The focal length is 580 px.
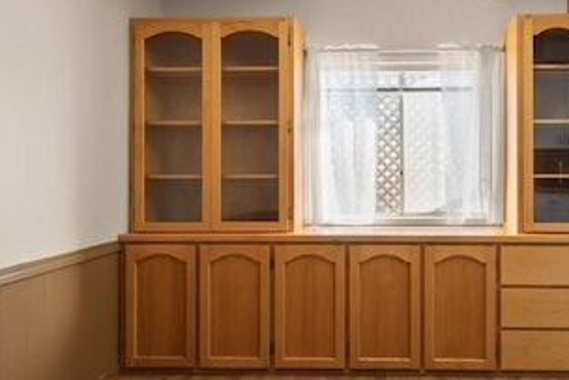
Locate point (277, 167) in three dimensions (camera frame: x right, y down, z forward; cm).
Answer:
(-2, -13, 336)

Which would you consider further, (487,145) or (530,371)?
(487,145)

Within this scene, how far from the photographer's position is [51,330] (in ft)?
9.37

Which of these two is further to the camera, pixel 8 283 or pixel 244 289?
pixel 244 289

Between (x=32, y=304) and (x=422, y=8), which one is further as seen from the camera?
(x=422, y=8)

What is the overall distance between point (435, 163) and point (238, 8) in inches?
64.3

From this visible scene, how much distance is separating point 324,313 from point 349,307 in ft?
0.44

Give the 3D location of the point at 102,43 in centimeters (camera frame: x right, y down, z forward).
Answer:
(-91, -76, 321)

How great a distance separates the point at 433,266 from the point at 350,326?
0.55 meters

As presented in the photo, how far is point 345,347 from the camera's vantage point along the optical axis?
10.4 ft

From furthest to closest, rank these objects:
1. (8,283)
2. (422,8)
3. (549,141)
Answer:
(422,8), (549,141), (8,283)

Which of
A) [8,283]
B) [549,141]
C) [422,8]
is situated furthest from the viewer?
[422,8]

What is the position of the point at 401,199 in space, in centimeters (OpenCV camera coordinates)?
(75, 6, 363)

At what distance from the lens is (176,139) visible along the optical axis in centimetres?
349

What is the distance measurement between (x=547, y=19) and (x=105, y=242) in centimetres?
268

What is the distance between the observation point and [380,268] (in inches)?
124

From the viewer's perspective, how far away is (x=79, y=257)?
9.90ft

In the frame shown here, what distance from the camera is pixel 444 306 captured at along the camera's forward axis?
306 cm

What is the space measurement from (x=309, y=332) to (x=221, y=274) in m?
0.57

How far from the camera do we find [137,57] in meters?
3.48

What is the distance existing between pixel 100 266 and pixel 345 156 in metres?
1.50

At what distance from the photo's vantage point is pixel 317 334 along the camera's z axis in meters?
3.21

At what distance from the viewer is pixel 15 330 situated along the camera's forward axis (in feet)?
8.58
